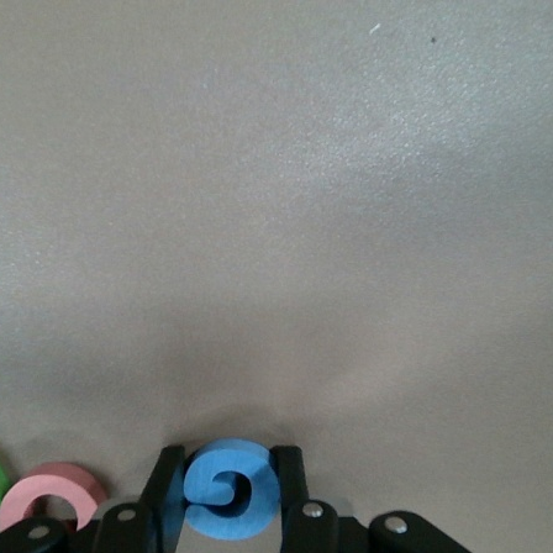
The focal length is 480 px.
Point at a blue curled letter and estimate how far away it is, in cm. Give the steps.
Pixel: (226, 491)
Endpoints: (232, 438), (232, 540)
Size in pixels = 540 − 438 = 102 px
Real size ≈ 3.1 cm
Depth = focal length × real size / size in pixels = 480 × 3.1 / 102 = 14.6 cm
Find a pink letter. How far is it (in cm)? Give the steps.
Pixel: (49, 496)
Endpoints: (4, 497), (108, 493)
Size in pixels = √((108 − 4)² + (497 − 493)²) = 104 px
Real size ≈ 3.2 cm
Depth = focal length × real size / size in pixels = 480 × 3.2 / 104 = 14.8 cm
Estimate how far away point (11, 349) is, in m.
0.152
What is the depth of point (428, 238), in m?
0.151
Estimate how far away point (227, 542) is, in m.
0.161
